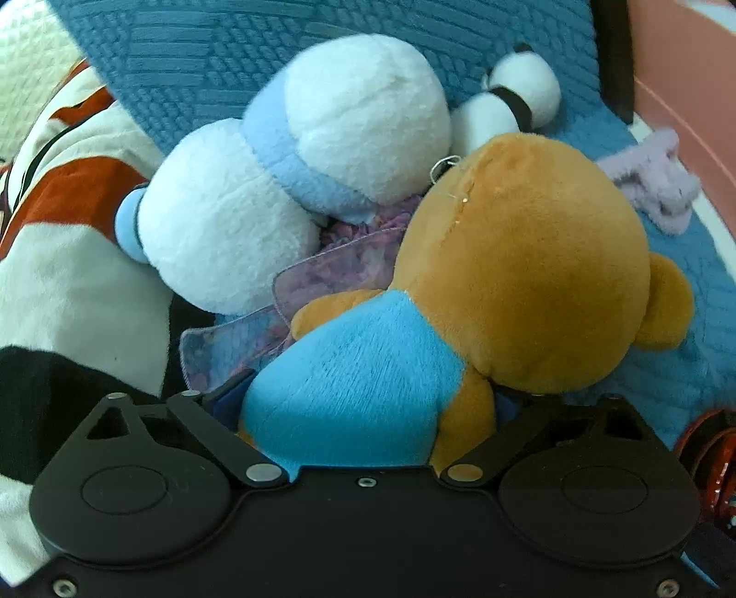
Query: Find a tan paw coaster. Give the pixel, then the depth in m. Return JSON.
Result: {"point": null, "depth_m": null}
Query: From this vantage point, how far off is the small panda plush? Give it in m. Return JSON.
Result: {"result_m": 0.182}
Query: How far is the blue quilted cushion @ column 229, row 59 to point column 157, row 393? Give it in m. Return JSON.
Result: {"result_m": 0.259}
